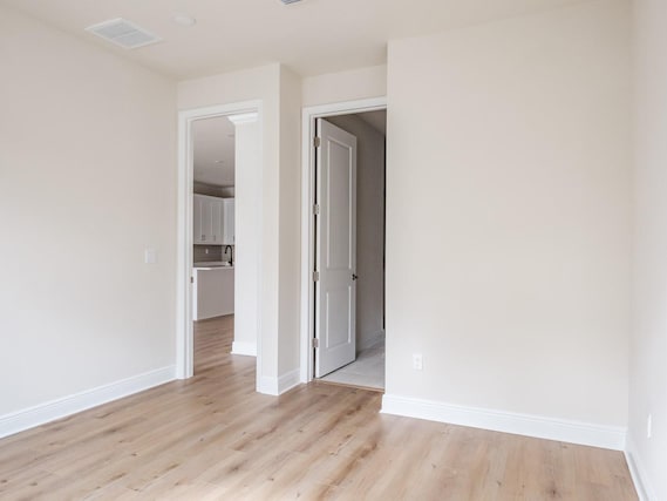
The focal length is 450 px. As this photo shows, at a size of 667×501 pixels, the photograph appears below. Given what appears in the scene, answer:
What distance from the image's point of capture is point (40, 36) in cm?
309

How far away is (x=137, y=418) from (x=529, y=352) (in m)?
2.76

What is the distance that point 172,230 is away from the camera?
4202mm

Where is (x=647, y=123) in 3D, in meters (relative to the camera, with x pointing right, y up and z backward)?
(1.62, 0.65, -2.30)

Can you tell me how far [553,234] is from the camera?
286 centimetres

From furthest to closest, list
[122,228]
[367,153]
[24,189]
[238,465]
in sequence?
[367,153], [122,228], [24,189], [238,465]

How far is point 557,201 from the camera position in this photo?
2.85 meters

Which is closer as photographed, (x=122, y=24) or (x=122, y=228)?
(x=122, y=24)

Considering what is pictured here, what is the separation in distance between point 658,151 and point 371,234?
150 inches

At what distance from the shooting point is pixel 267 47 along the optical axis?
3.47 metres

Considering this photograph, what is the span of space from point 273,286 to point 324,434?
1.33 metres

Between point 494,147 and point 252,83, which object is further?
point 252,83

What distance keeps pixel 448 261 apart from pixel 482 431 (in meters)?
1.16

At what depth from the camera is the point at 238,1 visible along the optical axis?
2804 mm

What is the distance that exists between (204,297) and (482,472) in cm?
612

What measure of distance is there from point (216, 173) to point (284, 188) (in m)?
5.42

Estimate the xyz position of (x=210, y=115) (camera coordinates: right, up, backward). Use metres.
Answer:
(-1.12, 1.23, -4.12)

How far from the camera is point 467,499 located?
2.18 meters

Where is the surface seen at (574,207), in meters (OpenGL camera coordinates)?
(1.51, 0.27, -2.80)

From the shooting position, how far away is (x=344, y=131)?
455 cm

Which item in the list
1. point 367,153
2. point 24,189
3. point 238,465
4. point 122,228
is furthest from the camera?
point 367,153

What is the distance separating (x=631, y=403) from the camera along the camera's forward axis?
260 cm

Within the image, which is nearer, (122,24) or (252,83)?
(122,24)
